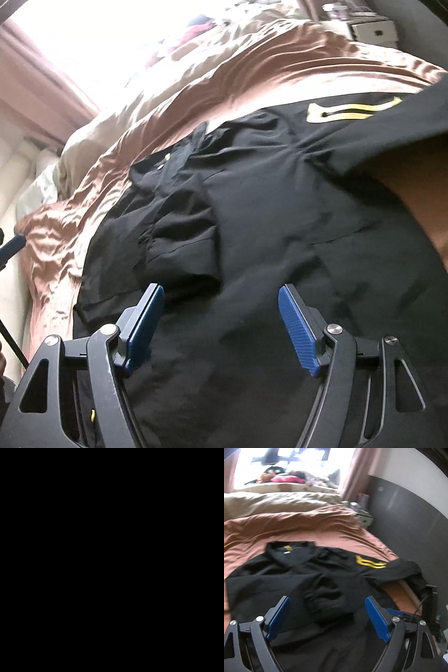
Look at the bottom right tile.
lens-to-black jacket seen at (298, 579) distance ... 325 mm
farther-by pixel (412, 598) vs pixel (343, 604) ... 114 mm
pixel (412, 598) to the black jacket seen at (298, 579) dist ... 557 mm
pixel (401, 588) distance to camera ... 464 mm
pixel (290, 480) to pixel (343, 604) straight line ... 1486 mm
